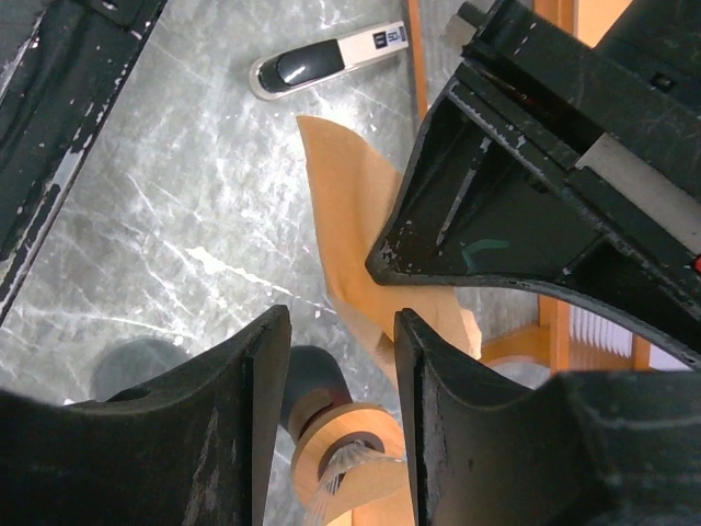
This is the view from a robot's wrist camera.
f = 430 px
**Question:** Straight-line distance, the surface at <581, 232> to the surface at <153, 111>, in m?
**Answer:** 0.360 metres.

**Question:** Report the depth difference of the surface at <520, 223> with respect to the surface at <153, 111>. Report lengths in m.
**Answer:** -0.237 metres.

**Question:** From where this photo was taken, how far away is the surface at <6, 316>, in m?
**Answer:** 0.349 metres.

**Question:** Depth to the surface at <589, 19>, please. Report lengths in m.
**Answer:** 0.323 metres.

